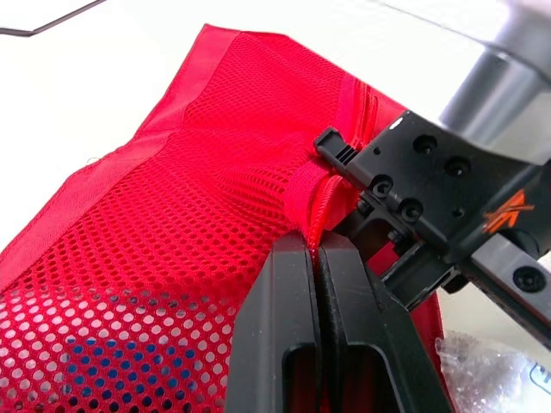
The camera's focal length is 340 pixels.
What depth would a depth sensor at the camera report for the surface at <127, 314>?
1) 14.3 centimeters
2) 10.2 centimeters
2)

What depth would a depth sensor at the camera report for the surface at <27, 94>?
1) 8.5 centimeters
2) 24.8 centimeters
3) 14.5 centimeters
2)

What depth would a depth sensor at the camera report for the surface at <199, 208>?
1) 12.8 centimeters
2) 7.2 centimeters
1)

